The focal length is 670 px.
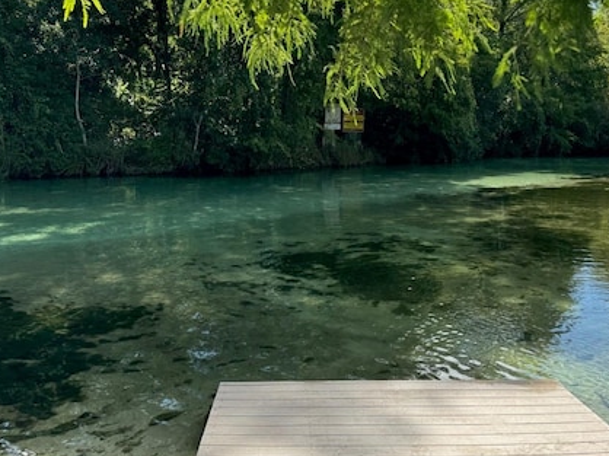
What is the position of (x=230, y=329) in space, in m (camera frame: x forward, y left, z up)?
(6.81, 0.73, -1.01)

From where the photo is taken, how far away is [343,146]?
2842 cm

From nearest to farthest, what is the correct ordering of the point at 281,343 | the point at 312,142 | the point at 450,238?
1. the point at 281,343
2. the point at 450,238
3. the point at 312,142

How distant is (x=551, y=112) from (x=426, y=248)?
89.5ft

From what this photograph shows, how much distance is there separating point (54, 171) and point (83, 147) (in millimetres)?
1200

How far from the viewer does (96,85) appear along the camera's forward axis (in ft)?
77.7

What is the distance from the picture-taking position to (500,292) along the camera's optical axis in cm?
817

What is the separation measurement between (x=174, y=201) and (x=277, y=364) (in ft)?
38.6

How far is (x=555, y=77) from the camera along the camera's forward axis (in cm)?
299

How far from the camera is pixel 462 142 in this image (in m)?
31.0

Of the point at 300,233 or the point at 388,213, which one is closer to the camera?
the point at 300,233

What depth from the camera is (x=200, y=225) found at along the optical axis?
44.0 feet

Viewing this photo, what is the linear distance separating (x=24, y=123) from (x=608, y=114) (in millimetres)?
31230

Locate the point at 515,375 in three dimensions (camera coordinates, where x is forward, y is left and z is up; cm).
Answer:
(550, -174, -121)

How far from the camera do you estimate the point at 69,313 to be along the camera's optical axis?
7.37 metres

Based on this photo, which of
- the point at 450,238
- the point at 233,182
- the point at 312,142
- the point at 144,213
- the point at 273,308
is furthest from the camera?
the point at 312,142

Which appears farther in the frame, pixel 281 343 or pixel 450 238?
pixel 450 238

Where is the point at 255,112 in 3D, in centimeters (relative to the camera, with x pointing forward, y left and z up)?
(2431, 177, 420)

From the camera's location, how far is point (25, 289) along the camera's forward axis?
8405mm

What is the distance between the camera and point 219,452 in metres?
3.53

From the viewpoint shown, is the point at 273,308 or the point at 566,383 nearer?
the point at 566,383

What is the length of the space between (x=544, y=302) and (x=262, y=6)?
5.75m

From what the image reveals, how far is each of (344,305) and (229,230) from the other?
17.9 feet
